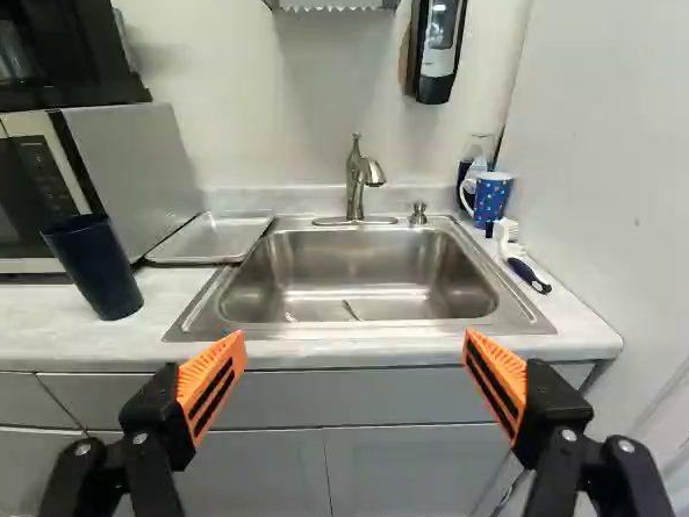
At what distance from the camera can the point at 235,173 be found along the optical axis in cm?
91.3

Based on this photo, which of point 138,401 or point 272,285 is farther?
point 272,285

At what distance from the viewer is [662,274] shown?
1.163 ft

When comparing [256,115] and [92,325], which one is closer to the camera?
[92,325]

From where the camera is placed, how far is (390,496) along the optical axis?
64.0 centimetres

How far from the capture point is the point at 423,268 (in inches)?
33.33

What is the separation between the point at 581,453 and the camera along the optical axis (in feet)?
0.299

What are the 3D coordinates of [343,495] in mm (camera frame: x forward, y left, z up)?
(624, 3, -568)

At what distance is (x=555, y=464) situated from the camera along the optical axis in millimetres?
88

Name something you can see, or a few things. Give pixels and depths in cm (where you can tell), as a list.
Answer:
- sink basin (353, 274): 87.6 cm
- shallow metal tray (209, 238): 77.8 cm
- faucet (358, 181)
- brush (522, 263): 57.3 cm
- dark blue cup (95, 270): 44.6 cm
- soap dispenser (438, 43): 67.4 cm

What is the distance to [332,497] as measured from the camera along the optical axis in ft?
2.065

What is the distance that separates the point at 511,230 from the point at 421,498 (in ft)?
2.366

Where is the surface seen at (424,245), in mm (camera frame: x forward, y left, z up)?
(827, -240, 36)

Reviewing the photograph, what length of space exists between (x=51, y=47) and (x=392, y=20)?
0.734m

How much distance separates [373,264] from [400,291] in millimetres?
119

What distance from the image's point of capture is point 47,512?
0.251ft

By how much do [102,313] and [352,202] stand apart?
0.608m

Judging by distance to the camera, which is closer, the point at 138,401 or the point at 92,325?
the point at 138,401
